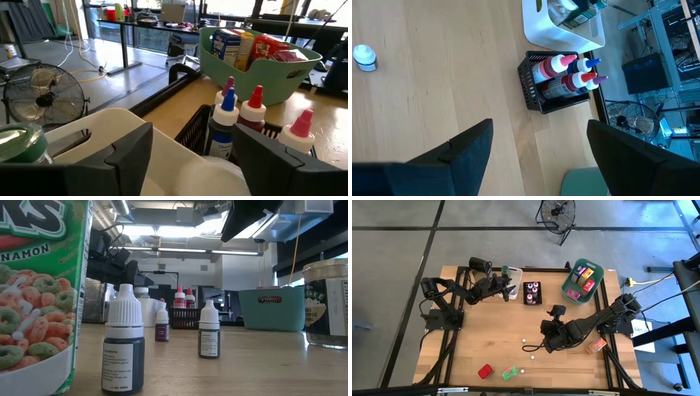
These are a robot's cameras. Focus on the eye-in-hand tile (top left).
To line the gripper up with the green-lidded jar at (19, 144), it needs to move 11.5 centimeters to the left.
